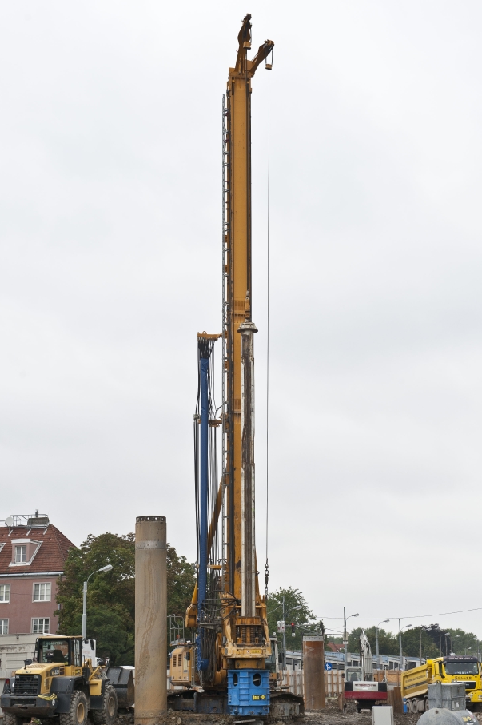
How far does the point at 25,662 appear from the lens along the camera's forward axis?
28591mm

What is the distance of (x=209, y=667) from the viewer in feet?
100

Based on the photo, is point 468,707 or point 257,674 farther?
point 468,707

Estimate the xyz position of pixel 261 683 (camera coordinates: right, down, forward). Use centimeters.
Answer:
(61, 949, 2737)

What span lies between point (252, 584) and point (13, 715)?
26.0 ft

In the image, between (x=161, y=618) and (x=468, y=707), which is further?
(x=468, y=707)

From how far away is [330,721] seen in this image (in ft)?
106

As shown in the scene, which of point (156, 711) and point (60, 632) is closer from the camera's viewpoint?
point (156, 711)

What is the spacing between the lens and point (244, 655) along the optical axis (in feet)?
89.3

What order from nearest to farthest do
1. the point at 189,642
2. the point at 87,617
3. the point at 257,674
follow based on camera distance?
the point at 257,674 < the point at 189,642 < the point at 87,617

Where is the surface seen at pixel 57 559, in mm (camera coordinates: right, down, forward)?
(-13100, 14070, 66397)

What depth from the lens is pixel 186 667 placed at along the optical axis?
3164cm

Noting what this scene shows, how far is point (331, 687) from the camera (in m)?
55.8

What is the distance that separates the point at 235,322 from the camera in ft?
107

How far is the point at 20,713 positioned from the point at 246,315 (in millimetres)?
14706

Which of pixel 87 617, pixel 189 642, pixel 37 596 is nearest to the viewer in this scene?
pixel 189 642

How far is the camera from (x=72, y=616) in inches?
2177

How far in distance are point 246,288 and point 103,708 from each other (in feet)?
48.0

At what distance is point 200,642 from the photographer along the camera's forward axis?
3096cm

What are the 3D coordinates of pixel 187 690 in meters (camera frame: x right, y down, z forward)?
(-1.80, 11.02, 31.16)

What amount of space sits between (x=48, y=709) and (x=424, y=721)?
13.1m

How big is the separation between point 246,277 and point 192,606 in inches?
458

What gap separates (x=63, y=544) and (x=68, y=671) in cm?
4213
